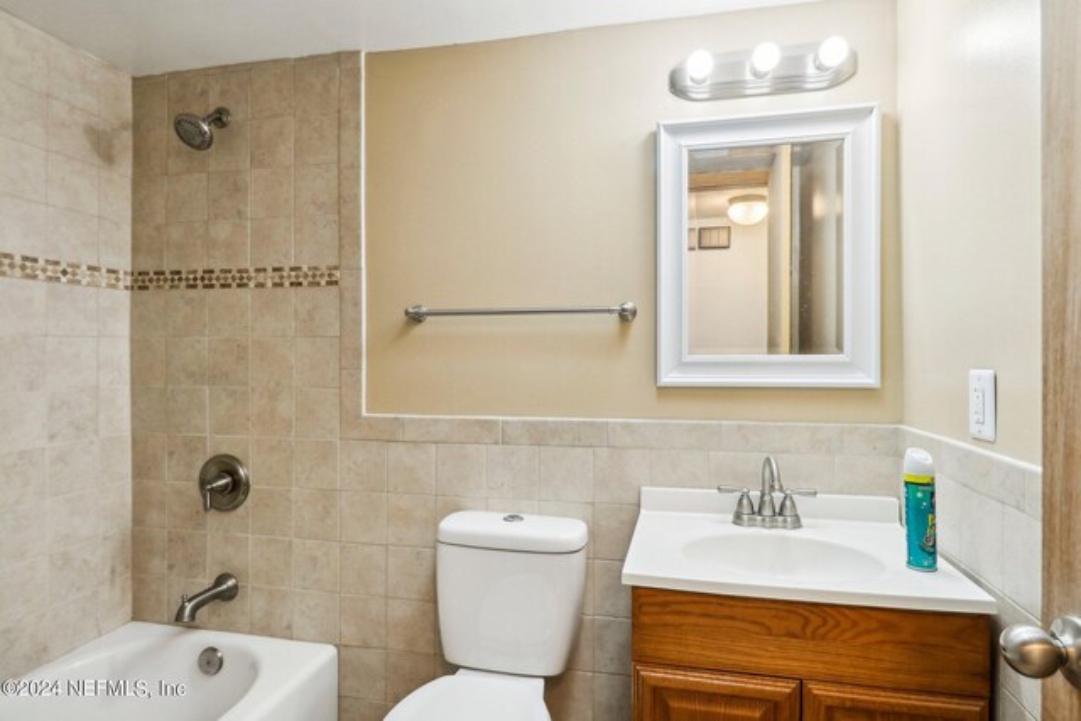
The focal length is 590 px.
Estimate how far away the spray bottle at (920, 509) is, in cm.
117.6
